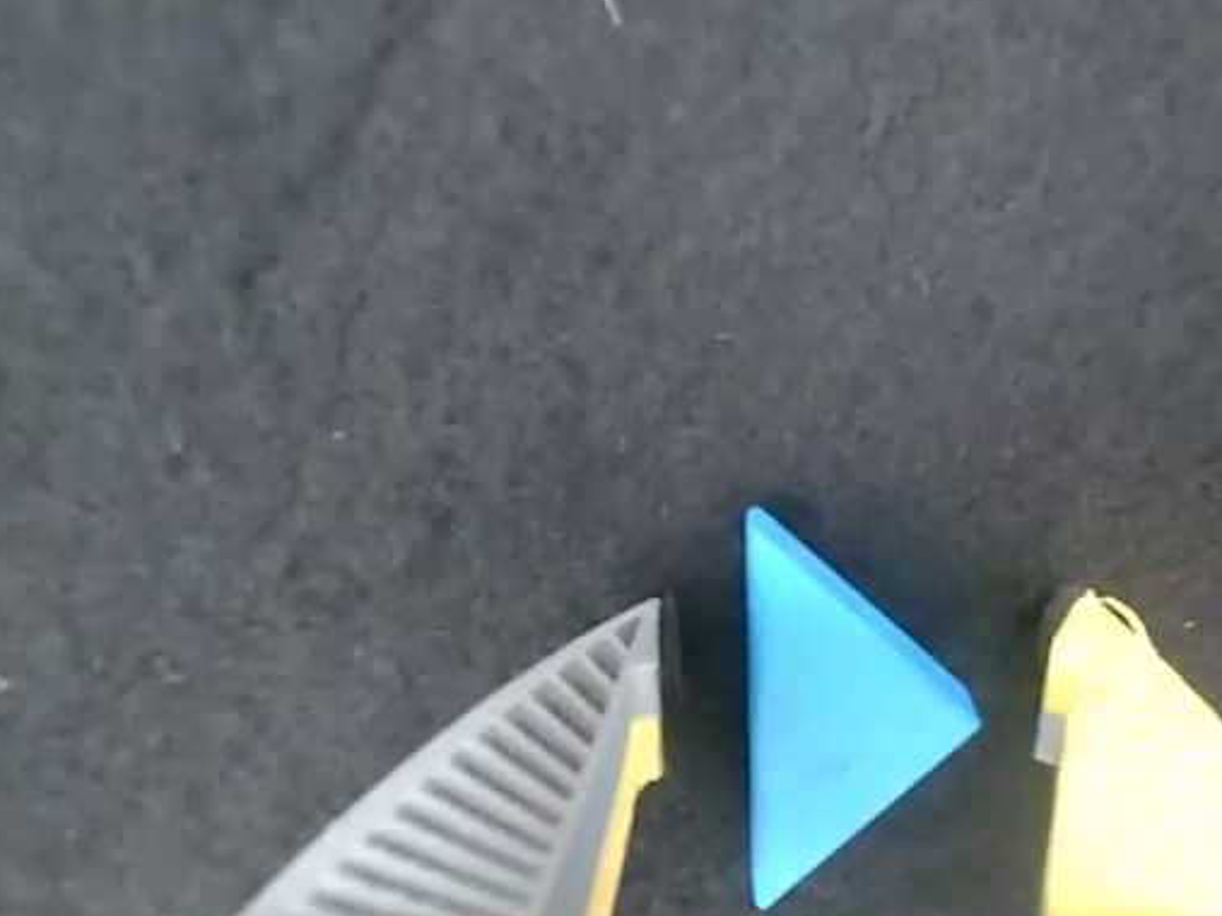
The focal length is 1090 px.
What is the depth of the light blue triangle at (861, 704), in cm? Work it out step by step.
True size ≈ 2.3 cm
Opposite edges: (748, 707), (972, 703)
Size in pixels = √((972 − 748)² + (707 − 703)²) = 224 px
Depth = focal length × true size ÷ size in pixels = 1090 × 2.3 ÷ 224 = 11.2 cm
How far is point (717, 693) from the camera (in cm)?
11.5
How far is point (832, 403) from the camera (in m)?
0.105
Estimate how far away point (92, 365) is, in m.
0.101
